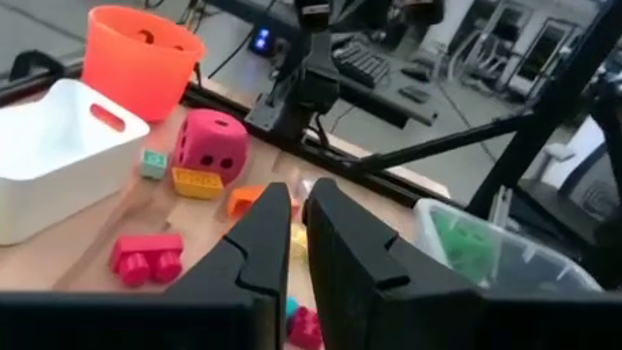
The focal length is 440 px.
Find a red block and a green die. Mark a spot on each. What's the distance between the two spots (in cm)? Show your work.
Red block: pixel (144, 258), depth ≈ 41.0 cm
Green die: pixel (153, 165), depth ≈ 55.9 cm
Gap in the image plane ≈ 7.6 cm
Depth gap = 55.9 - 41.0 = 14.9 cm
Distance = √(gap in the image plane² + depth gap²) = √(7.6² + 14.9²) = 16.7 cm
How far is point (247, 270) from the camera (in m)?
0.063
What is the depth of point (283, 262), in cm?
6.7
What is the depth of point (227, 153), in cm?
58.6
